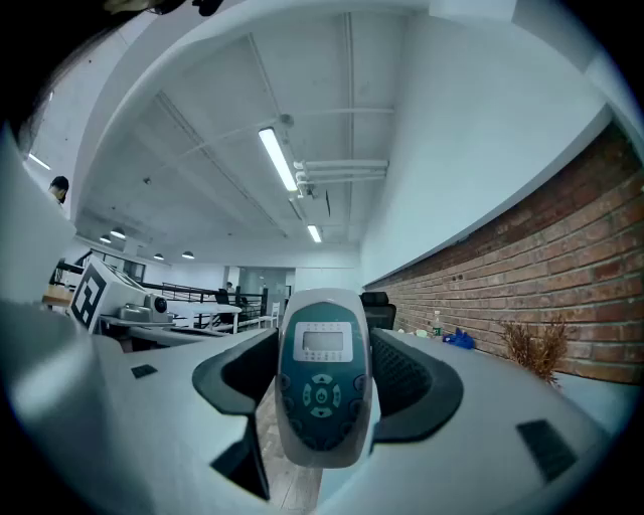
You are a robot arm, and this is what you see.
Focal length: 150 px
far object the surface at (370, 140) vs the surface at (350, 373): The surface at (370, 140)
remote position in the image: (320, 377)
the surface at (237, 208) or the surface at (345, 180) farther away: The surface at (237, 208)
